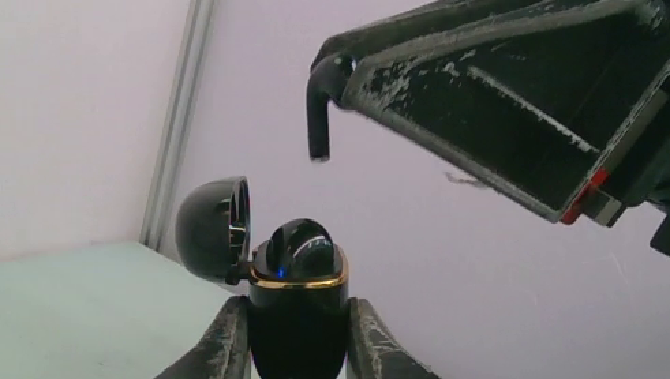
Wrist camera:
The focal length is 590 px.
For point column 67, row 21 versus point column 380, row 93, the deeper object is point column 67, row 21.
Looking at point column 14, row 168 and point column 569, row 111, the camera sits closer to point column 569, row 111.
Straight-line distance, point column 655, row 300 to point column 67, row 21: 76cm.
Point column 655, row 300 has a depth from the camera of 66cm.
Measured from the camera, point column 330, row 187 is 83cm away.
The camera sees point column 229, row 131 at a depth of 90cm.
